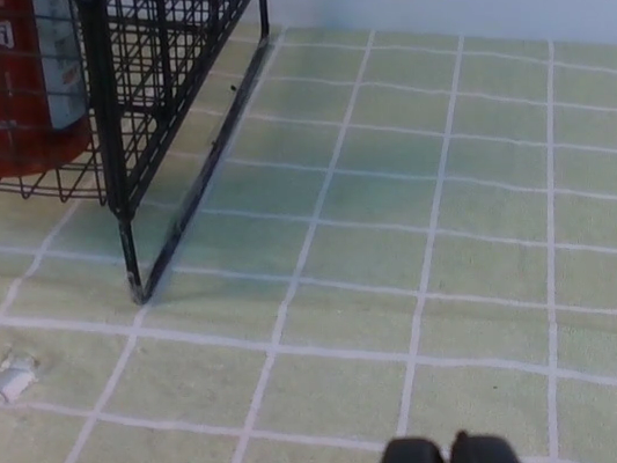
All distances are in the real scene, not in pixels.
**Measure the straight-line distance from the spot at (329, 271) to the spot at (101, 261).**
8.9 cm

**What is the depth value of the spot at (66, 449)?**
34.0 cm

**The spot at (391, 285) is how far from the camera?**
40.7 cm

